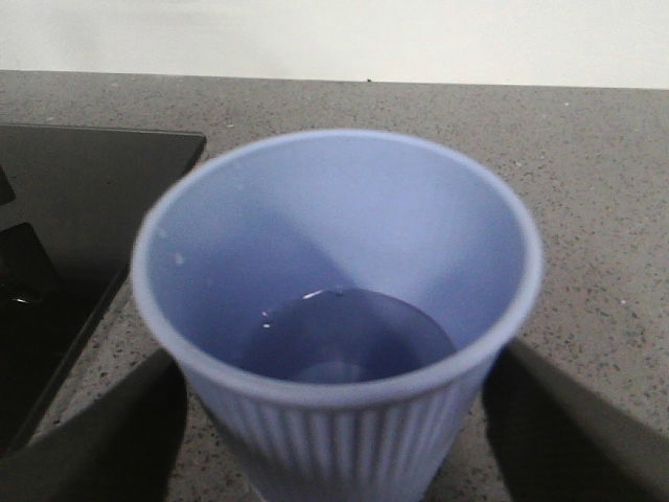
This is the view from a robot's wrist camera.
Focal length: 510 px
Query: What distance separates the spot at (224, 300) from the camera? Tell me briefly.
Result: Approximately 0.15 m.
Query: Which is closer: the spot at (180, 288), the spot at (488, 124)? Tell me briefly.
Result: Pretty sure it's the spot at (180, 288).
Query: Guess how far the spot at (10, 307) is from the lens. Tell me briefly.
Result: Depth: 0.23 m.
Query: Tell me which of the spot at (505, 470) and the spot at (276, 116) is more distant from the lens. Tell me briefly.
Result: The spot at (276, 116).
